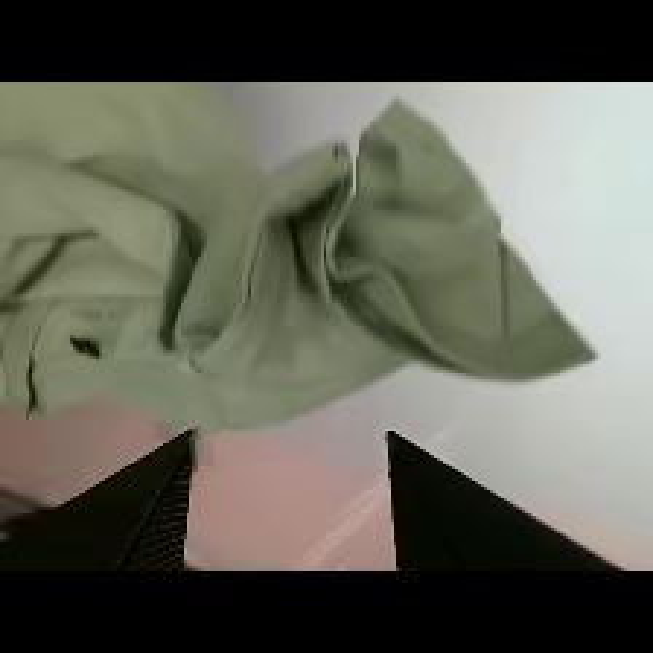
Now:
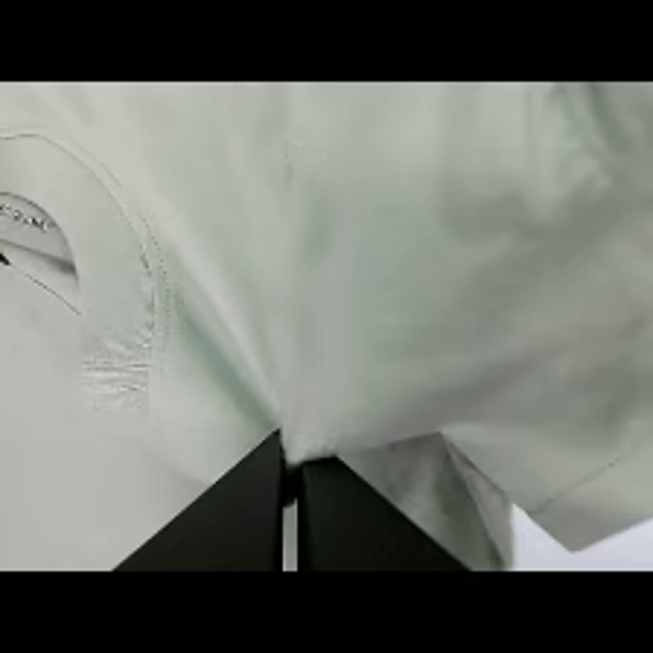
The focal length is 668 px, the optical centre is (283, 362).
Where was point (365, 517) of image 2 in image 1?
on the gripper
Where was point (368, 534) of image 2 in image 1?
on the gripper
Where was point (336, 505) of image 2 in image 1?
on the gripper
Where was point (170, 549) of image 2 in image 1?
on the gripper
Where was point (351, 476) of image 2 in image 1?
on the gripper
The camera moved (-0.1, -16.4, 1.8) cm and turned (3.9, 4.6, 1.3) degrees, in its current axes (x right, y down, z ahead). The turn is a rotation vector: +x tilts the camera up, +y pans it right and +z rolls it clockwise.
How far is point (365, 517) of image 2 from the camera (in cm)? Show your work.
Same point in image 1: it moves with the camera, so can't triangulate
Depth by eye ≈ 11.7 cm
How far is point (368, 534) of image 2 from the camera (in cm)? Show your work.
Same point in image 1: it moves with the camera, so can't triangulate
Depth by eye ≈ 11.1 cm
